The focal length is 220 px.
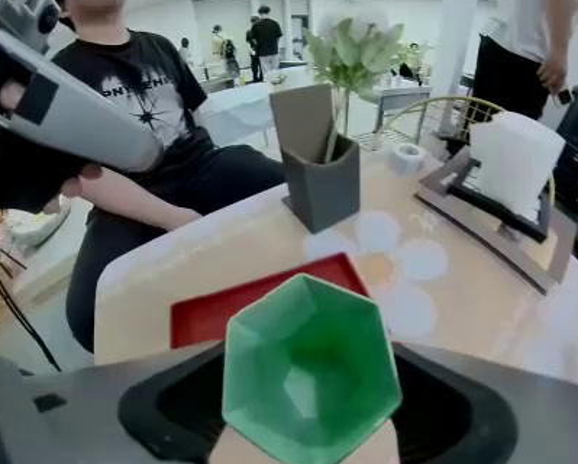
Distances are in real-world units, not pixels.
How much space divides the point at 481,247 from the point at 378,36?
0.30 meters

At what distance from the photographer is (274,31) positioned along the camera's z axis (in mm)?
3160

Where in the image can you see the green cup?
[312, 369]

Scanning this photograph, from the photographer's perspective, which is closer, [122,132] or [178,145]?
[122,132]

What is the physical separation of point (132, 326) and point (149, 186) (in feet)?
1.38

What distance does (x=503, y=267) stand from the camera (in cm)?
19.8

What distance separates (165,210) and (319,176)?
1.468ft

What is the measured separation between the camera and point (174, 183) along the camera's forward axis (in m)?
0.55

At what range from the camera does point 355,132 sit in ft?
7.47

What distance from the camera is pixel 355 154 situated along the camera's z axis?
241 mm

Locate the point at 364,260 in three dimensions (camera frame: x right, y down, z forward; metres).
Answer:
(0.087, 0.033, 0.244)

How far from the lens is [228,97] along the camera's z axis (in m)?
1.65

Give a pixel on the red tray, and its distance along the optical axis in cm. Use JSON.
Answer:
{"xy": [207, 315], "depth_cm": 21.6}

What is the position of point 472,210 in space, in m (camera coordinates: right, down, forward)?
(0.244, -0.028, 0.232)

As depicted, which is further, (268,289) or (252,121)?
(252,121)

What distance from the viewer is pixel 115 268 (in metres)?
0.28

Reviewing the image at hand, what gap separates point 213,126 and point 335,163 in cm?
158.9

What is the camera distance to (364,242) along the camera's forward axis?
26.1cm

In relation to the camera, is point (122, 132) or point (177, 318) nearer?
point (177, 318)
